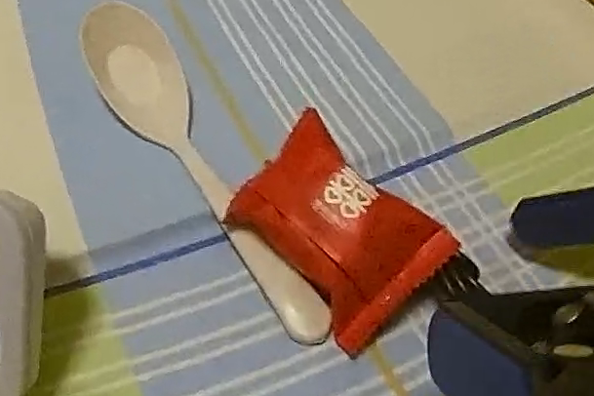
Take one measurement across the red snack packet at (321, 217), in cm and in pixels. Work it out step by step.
Actual span ≈ 6.1 cm
Endpoints: (267, 164), (405, 299)
Apparent span = √((405 - 267)² + (299 - 164)²) = 193 px
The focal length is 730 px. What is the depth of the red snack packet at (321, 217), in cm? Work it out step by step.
Depth = focal length · actual span / apparent span = 730 · 6.1 / 193 = 23.1 cm
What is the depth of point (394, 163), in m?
0.267
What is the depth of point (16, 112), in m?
0.285
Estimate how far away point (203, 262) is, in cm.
23.8
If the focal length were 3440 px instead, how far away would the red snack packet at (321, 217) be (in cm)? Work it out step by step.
Depth = focal length · actual span / apparent span = 3440 · 6.1 / 193 = 108.7 cm
